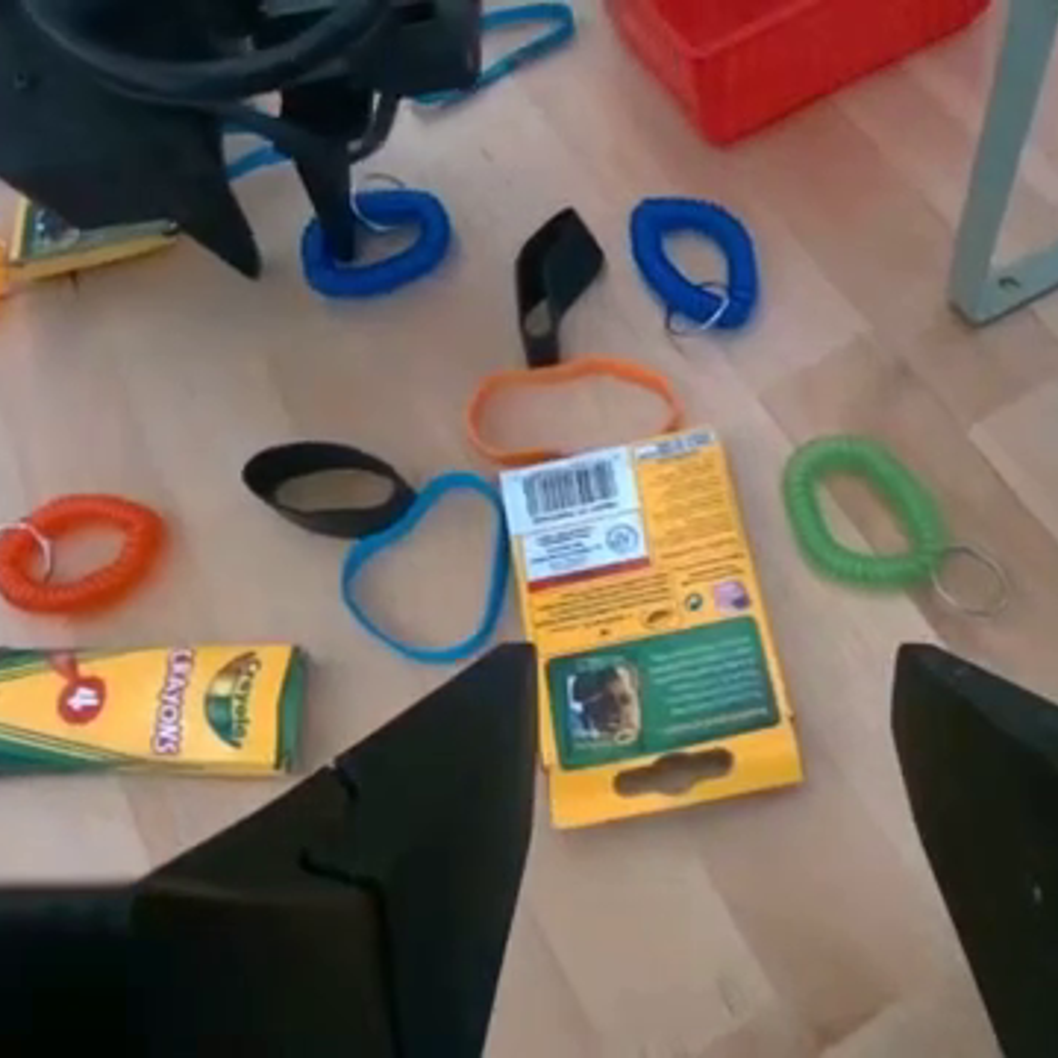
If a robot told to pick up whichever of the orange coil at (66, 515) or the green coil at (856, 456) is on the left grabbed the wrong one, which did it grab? The green coil.
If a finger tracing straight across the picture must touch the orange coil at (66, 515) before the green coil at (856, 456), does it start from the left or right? Left.
